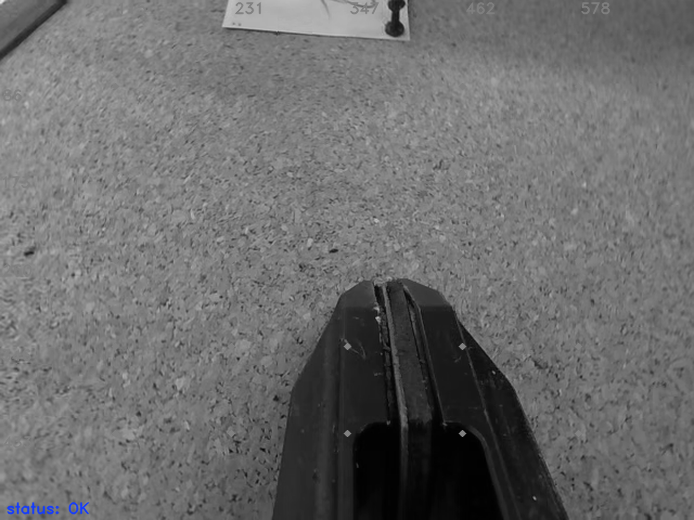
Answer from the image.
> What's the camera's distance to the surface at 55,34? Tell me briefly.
Somewhere near 6.1 in.
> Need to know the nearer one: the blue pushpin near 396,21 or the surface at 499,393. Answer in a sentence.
The surface at 499,393 is closer.
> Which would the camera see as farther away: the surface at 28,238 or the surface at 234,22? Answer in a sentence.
The surface at 234,22 is deeper.
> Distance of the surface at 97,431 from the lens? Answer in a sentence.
It's roughly 3.4 in from the lens.
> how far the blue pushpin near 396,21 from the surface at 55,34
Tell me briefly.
roughly 5.0 in
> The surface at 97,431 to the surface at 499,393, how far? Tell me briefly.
Straight line: 3.2 in.
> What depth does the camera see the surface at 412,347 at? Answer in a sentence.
It's about 2.7 in away.
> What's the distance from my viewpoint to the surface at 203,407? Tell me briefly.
Depth: 3.6 in.
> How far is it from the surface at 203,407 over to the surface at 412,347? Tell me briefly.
Around 2.0 in, point to point.
